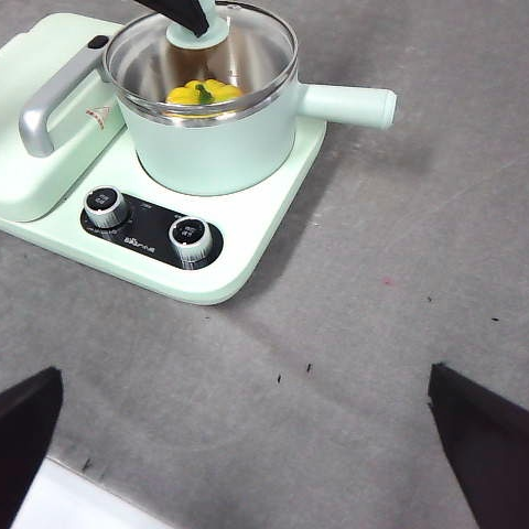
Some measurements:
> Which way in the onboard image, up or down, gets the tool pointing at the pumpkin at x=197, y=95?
Up
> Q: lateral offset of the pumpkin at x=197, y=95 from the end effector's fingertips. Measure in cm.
Left 4.2 centimeters
